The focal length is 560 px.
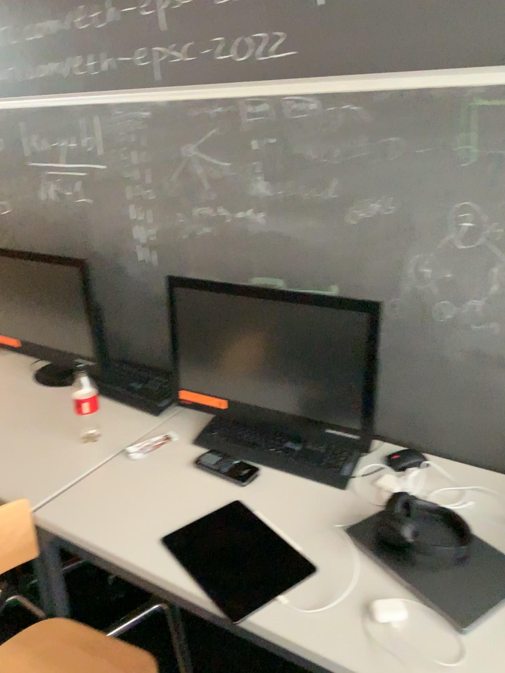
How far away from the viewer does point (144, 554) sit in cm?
117

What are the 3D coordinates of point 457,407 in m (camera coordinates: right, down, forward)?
(0.53, 0.20, 1.43)

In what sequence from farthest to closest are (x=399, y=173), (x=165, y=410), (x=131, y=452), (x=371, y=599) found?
1. (x=165, y=410)
2. (x=131, y=452)
3. (x=399, y=173)
4. (x=371, y=599)

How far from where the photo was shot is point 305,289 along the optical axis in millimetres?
1533

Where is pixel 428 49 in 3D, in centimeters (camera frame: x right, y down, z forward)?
(42, -66, 132)

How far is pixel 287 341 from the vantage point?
1.40m

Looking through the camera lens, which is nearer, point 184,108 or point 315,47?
point 315,47

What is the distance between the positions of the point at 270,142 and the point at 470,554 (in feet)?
3.56

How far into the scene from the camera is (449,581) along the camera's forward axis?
1.06 meters

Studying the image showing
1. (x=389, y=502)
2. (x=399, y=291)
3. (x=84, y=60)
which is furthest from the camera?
(x=84, y=60)

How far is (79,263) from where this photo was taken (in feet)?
5.91

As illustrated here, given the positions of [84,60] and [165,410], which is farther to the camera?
[84,60]

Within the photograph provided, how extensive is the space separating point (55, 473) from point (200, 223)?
81cm

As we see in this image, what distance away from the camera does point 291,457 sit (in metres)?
1.47

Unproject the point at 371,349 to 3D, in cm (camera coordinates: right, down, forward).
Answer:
(29, 5, 134)

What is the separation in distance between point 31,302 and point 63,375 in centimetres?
27

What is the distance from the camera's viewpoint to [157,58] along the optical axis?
172 centimetres

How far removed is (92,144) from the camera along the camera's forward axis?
1.82m

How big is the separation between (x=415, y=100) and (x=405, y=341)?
23.0 inches

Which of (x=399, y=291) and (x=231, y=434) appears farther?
(x=231, y=434)

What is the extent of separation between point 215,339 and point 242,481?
373 millimetres

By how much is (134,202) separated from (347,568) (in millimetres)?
1257

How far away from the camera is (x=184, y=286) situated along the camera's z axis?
5.09ft
